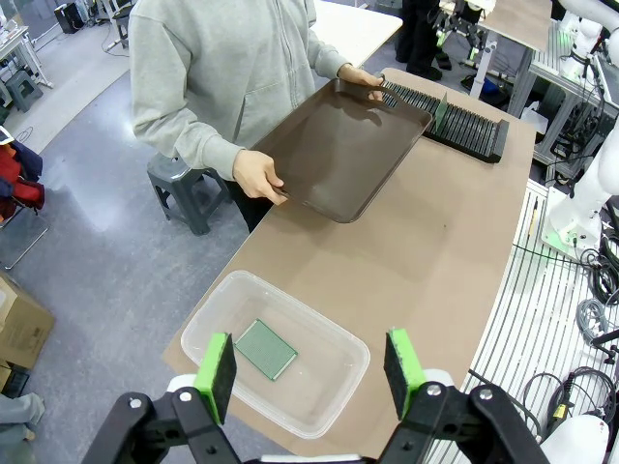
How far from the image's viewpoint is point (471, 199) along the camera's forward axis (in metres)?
0.868

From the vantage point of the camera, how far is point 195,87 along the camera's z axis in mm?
696

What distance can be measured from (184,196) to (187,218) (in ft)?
0.632

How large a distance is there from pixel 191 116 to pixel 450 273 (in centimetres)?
67.9

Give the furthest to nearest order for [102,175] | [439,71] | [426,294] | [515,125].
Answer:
1. [439,71]
2. [102,175]
3. [515,125]
4. [426,294]

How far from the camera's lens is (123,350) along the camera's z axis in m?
1.565

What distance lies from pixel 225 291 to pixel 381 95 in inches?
23.12

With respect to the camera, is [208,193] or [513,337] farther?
[208,193]

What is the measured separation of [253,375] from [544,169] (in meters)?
2.271

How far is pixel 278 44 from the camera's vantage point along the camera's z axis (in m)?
0.703

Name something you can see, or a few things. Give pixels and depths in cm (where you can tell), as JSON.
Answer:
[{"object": "empty dark brown tray", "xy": [338, 149], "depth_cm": 75.1}, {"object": "clear box", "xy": [329, 407]}]

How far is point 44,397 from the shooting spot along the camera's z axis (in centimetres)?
139.9

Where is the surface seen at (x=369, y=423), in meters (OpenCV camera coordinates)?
(0.119, 0.374, 0.618)

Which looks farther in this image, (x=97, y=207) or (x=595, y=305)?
(x=97, y=207)

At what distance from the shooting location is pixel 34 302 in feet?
5.078

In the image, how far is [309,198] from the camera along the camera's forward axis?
68.4 centimetres

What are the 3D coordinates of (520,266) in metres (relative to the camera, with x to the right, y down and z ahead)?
(0.625, 0.091, 0.903)

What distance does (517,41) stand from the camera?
133.7 centimetres
